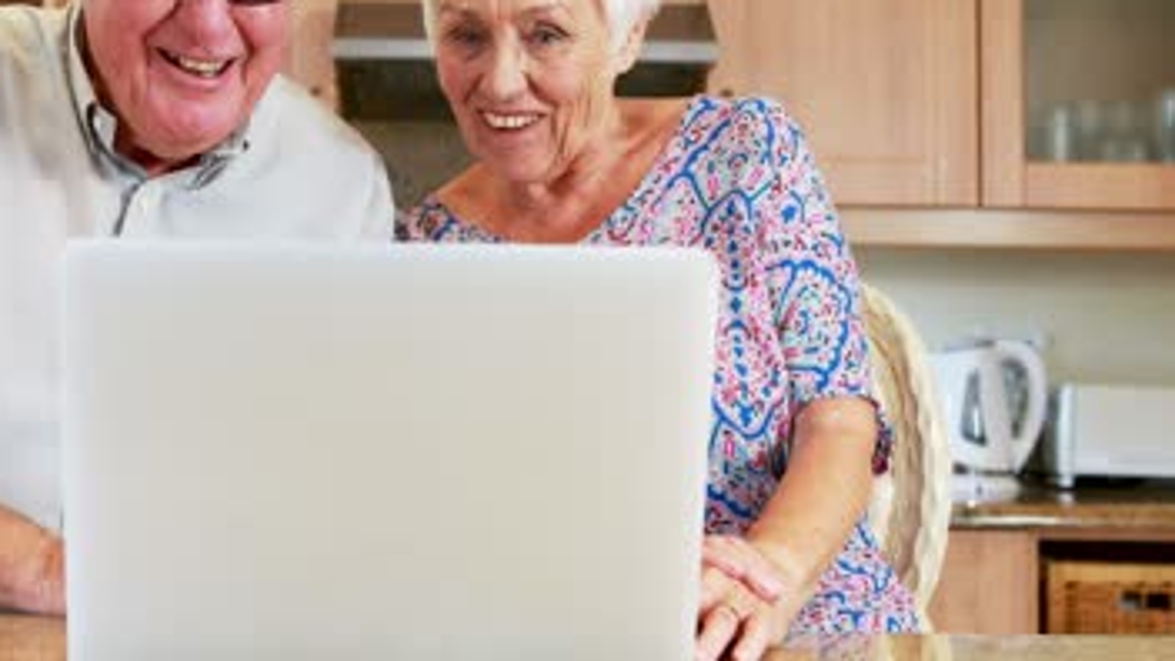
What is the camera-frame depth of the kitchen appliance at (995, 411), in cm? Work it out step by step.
Edges: (989, 340), (989, 501)
True size parallel to the image plane ≈ 24.1 cm
Size in the image = 501 − 340 = 161 px
Focal length ≈ 1760 px
Distance = focal length × true size ÷ size in the image = 1760 × 24.1 ÷ 161 = 263.5 cm
